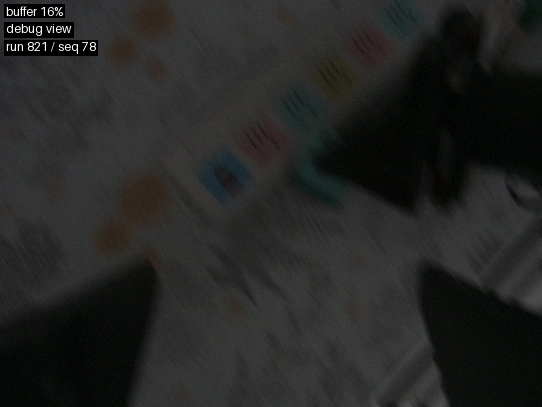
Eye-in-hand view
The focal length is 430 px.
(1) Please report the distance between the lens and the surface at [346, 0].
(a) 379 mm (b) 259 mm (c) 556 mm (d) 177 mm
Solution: (a)
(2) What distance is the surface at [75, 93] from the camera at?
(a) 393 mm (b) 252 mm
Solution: (a)
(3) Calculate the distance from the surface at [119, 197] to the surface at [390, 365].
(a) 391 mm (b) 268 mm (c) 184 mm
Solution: (b)
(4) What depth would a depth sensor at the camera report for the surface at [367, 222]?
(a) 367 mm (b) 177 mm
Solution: (a)
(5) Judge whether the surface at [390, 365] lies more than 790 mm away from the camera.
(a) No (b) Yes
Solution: (a)
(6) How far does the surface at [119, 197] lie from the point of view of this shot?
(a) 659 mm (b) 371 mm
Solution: (b)
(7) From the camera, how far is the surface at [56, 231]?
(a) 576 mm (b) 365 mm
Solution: (b)
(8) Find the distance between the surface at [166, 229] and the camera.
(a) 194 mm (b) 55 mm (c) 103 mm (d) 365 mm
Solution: (d)
